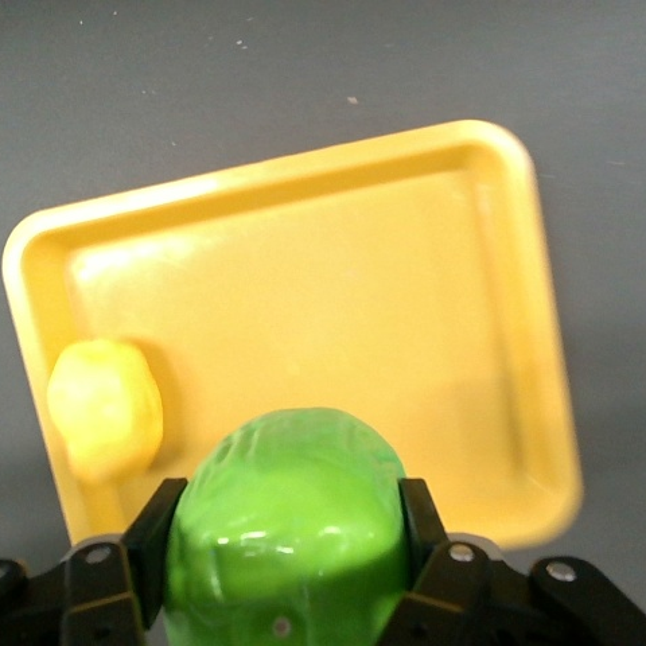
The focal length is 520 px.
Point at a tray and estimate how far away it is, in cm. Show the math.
Position in the image: (365, 279)
Edge pixels: (41, 423), (556, 320)
Span in the image = √((556 - 41)² + (423 - 320)²) = 525 px
Real span ≈ 32.1 cm
Depth = focal length × real span / span in the image = 520 × 32.1 / 525 = 31.8 cm
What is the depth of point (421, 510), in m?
0.133
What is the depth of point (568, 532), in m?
0.357
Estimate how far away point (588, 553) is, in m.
0.358
